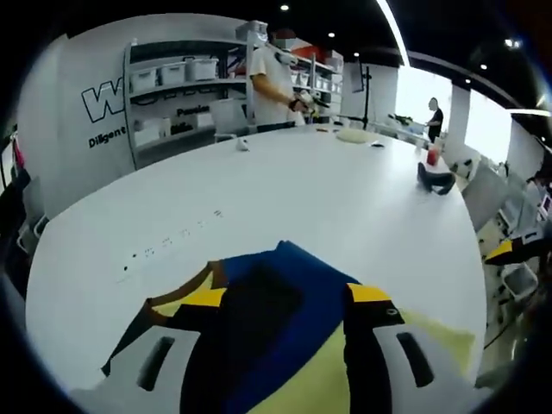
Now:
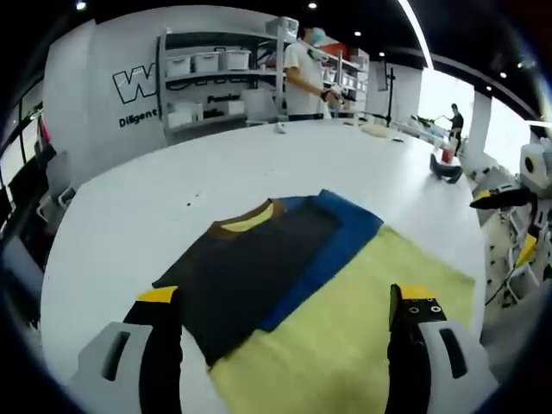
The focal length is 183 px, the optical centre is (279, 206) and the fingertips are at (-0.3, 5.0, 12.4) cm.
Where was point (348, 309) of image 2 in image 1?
out of view
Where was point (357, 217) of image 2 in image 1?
[322, 286]
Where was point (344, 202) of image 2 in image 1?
[307, 262]
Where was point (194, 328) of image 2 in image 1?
out of view
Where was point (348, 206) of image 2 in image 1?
[311, 269]
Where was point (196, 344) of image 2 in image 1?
out of view
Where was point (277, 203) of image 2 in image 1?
[218, 271]
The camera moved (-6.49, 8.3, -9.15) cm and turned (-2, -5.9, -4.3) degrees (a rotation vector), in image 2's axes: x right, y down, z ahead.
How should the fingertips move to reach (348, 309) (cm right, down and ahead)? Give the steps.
Match in image 1: out of view, so can't triangulate
Depth ≈ 18.0 cm
Right of the camera ≈ 8.0 cm
Down from the camera ≈ 12.0 cm
From the fingertips = (right, down, depth) − fingertips = (8.0, 12.0, 18.0) − (-0.3, 5.0, 12.4) = (8.3, 7.0, 5.6) cm
Between the fingers? no
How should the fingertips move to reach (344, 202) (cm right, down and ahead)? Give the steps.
Match in image 1: (307, 262)
Lens distortion: small
Corrected for the turn = (307, 262) rotated by (2, 5.9, 4.3) degrees = (322, 259)
Disparity in y = 259 − 202 = 57 px
Pixels from centre = 259 − 206 = 53 px
Depth = (focal length × move down − pixels from centre × move ahead) / disparity = (183 × 8.3 − 53 × (-9.15)) / 57 = (1518.9 − (-484.95)) / 57 = 2003.85 / 57 = 35.2 cm
Right of the camera ≈ 13.0 cm
Down from the camera ≈ -0.9 cm
From the fingertips = (right, down, depth) − fingertips = (13.0, -0.9, 35.2) − (-0.3, 5.0, 12.4) = (13.3, -5.9, 22.8) cm
Between the fingers? no
